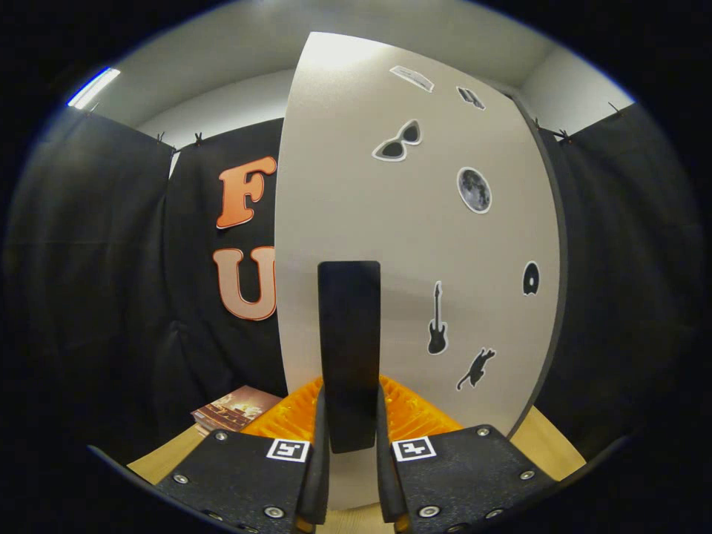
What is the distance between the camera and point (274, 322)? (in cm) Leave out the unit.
81
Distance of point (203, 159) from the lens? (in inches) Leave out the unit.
34
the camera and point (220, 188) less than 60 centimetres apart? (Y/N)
N
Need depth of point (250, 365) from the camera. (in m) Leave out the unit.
0.83
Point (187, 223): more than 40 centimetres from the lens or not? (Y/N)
Y
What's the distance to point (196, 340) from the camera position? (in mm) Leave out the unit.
829
